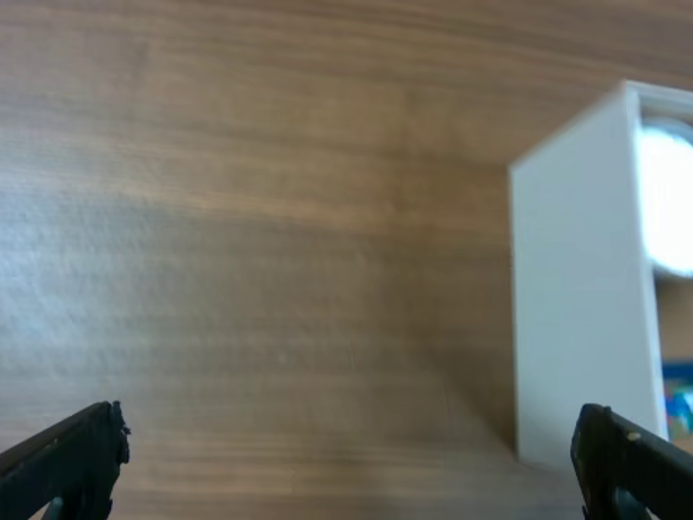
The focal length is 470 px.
The distance between the lens and the surface at (205, 161) is 272 millimeters.
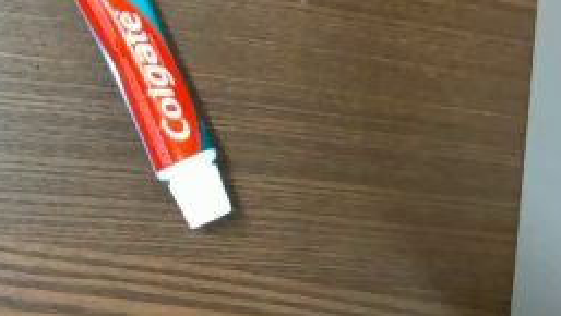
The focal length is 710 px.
The distance between the lens and the surface at (461, 168) is 276 millimeters.
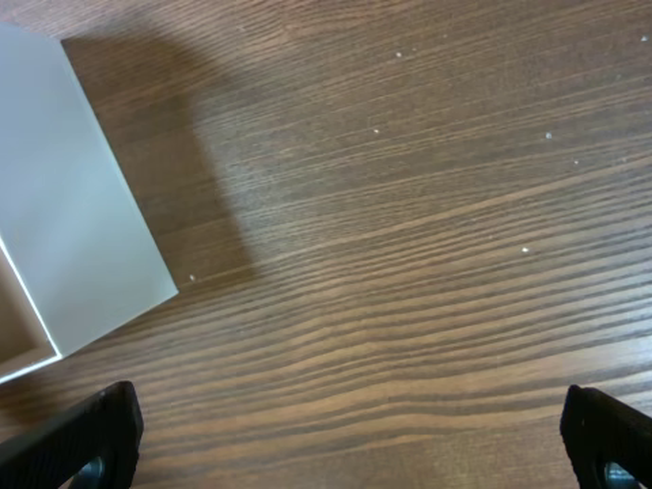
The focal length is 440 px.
The distance between the lens and the surface at (246, 417) is 328 millimeters.
